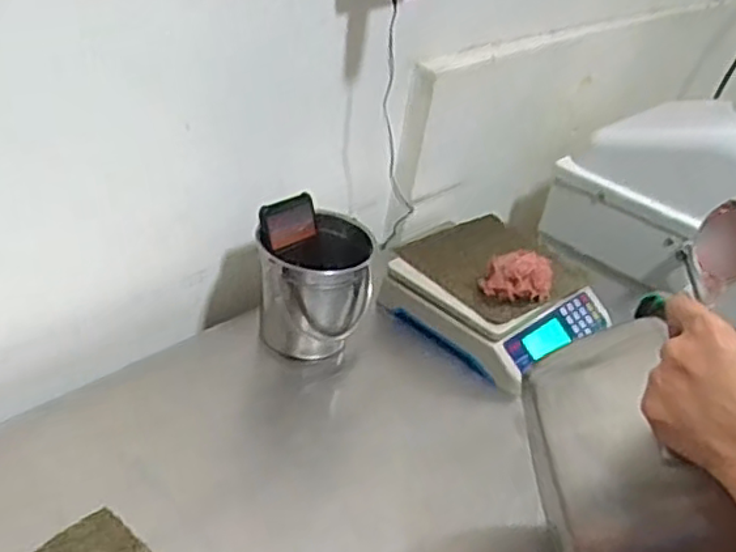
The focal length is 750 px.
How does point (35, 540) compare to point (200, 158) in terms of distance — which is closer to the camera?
point (35, 540)

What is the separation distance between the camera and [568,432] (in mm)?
537

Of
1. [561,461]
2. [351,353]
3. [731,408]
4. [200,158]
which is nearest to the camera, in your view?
[731,408]

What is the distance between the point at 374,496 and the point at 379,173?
1.555 ft

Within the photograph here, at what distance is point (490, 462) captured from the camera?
0.780 meters

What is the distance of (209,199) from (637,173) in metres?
0.824

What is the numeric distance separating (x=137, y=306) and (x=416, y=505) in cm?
37.8

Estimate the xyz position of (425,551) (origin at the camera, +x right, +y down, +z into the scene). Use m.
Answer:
(0.051, 0.246, 0.678)

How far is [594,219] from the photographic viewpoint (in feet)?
4.062

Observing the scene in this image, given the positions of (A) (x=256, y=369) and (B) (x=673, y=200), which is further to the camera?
(B) (x=673, y=200)

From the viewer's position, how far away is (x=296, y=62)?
0.856 m

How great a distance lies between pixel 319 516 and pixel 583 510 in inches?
10.67

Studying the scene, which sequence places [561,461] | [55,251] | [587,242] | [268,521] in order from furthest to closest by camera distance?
1. [587,242]
2. [55,251]
3. [268,521]
4. [561,461]

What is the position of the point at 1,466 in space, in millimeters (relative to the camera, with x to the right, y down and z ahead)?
(-336, 175, 667)

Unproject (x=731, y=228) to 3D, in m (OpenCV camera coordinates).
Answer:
(0.245, -0.032, 0.529)

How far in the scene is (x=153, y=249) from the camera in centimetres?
84.3

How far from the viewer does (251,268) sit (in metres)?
0.918

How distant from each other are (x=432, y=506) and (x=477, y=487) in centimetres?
5.4

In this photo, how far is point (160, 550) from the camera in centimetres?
62.8

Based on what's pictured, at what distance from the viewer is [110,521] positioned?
639 millimetres

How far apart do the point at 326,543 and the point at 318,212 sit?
381 millimetres

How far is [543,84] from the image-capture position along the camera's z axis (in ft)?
3.965

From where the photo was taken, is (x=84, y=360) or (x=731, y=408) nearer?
(x=731, y=408)
